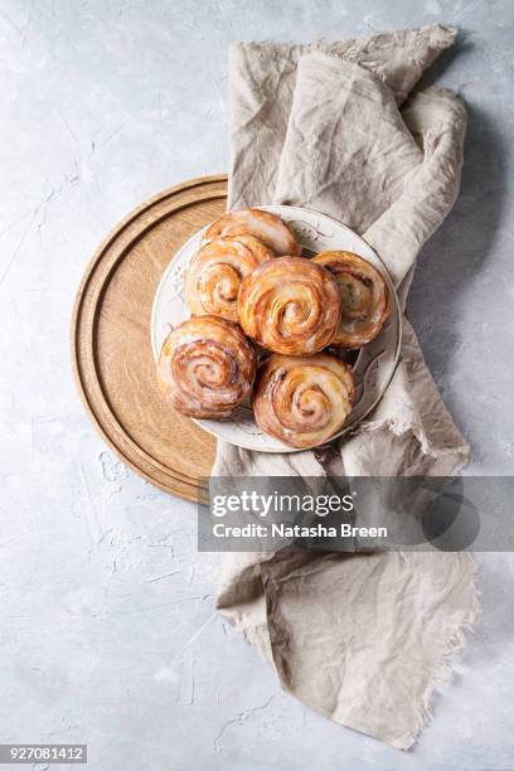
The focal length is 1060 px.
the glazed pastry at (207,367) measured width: 9.3 cm
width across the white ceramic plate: 24.1 cm
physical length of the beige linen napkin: 69.8 cm
